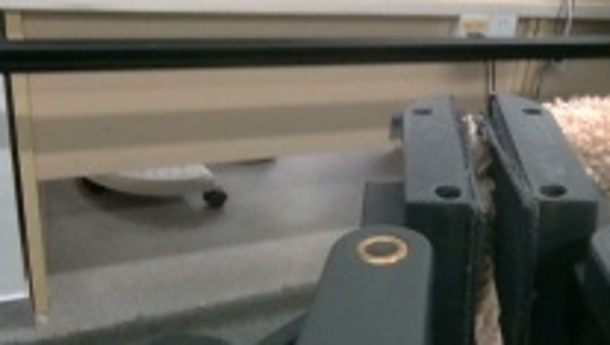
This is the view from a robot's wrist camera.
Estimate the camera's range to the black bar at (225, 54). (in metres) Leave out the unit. 0.97
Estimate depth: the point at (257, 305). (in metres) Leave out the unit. 1.57
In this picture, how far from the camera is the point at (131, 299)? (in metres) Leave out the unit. 1.55
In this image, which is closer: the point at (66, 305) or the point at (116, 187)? point at (66, 305)
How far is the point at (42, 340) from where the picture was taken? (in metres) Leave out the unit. 1.43
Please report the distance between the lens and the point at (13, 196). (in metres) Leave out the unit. 1.32
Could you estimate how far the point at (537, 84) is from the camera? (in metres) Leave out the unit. 1.61
